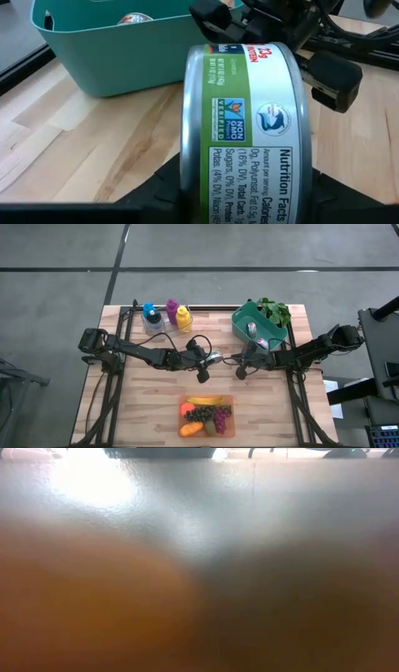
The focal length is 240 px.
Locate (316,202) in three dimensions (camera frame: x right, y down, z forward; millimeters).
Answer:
(29, 23, 59)

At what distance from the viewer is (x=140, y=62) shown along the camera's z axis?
32.0 centimetres

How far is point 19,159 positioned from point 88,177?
0.09 metres

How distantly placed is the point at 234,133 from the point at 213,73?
2.1cm

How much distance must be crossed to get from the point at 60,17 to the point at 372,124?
48.5cm

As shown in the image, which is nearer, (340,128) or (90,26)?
(340,128)

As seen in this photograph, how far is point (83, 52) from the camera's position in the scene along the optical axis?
0.28m

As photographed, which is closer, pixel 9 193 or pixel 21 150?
pixel 9 193

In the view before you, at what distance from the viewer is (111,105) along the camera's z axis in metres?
0.35

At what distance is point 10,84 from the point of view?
37.4 centimetres

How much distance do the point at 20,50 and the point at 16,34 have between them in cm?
28.0

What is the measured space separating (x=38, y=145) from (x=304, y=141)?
1.102 ft

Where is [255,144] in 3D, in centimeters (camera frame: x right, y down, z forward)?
(1.4, 0.8, 6.0)

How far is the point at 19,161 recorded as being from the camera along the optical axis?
0.951 feet

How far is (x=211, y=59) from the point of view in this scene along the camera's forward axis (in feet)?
0.26

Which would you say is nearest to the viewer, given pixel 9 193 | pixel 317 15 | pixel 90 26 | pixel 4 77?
pixel 317 15

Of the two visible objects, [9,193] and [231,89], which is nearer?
[231,89]

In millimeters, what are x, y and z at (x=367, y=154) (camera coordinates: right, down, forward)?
(218, 55, 301)

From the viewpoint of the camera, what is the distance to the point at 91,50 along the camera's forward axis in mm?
285

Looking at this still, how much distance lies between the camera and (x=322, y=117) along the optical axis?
1.128 feet

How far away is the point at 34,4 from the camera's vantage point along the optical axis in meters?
0.30

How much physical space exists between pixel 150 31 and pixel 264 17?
0.14 m

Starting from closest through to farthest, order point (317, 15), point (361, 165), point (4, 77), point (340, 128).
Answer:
point (317, 15) < point (361, 165) < point (340, 128) < point (4, 77)
